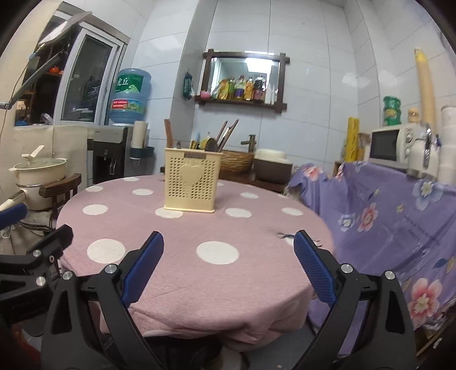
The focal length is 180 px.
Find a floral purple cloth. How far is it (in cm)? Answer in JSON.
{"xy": [368, 207], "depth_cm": 69.0}
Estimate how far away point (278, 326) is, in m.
0.203
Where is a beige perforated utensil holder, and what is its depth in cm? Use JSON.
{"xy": [190, 171], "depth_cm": 41.5}
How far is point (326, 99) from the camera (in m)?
1.219
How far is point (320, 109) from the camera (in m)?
1.251
